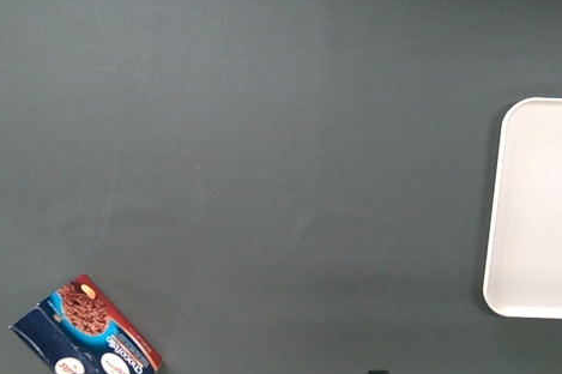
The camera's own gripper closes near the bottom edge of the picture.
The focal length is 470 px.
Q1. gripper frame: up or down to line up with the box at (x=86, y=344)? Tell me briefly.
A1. Shift down.

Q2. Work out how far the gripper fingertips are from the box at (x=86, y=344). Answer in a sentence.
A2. Measured from the fingertips, the box at (x=86, y=344) is 40.2 centimetres away.

